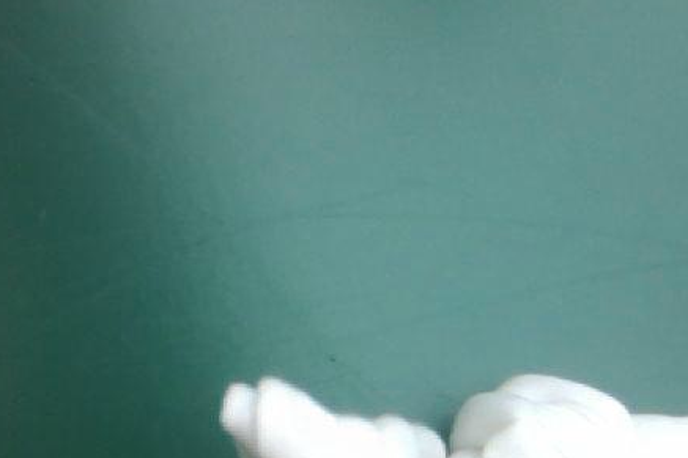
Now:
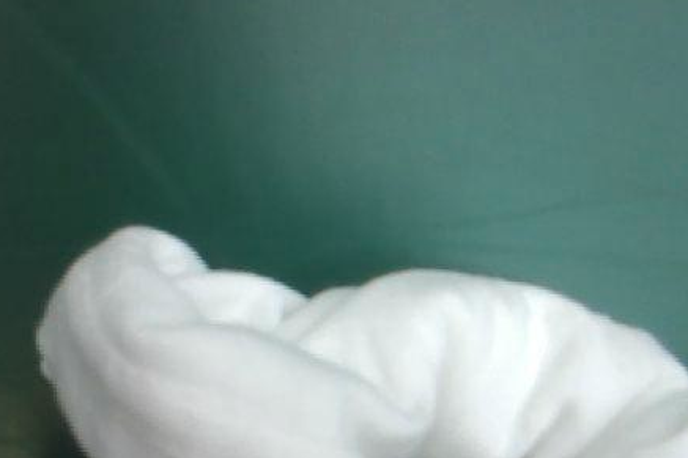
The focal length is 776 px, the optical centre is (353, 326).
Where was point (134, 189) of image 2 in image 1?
[160, 208]
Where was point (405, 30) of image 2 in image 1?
[283, 130]
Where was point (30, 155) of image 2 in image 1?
[111, 197]
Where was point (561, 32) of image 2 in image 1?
[355, 125]
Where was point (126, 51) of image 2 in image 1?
[156, 149]
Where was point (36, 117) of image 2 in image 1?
[114, 180]
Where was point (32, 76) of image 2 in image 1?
[112, 163]
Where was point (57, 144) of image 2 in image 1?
[124, 191]
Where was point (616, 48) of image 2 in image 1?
[381, 129]
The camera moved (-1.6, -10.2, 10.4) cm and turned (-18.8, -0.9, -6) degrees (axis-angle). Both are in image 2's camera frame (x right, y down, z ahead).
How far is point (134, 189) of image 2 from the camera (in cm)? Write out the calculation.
In image 1: (160, 208)
Lens distortion: small
Without the rotation = (160, 208) rotated by (18.8, 0.9, 6) degrees = (180, -98)
Parallax in y = -98 - 189 = -287 px
Pixels from centre = -98 - 326 = -424 px
Depth = (focal length * move down - pixels from centre * move ahead) / parallax = (776 * (-10.2) - (-424) * 10.4) / (-287) = (-7915.2 - (-4409.6)) / (-287) = -3505.6 / (-287) = 12.2 cm
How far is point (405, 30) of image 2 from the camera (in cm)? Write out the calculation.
In image 1: (283, 130)
Lens distortion: small
Without the rotation = (283, 130) rotated by (18.8, 0.9, 6) degrees = (324, -184)
Parallax in y = -184 - 30 = -214 px
Pixels from centre = -184 - 326 = -510 px
Depth = (focal length * move down - pixels from centre * move ahead) / parallax = (776 * (-10.2) - (-510) * 10.4) / (-214) = (-7915.2 - (-5304)) / (-214) = -2611.2 / (-214) = 12.2 cm
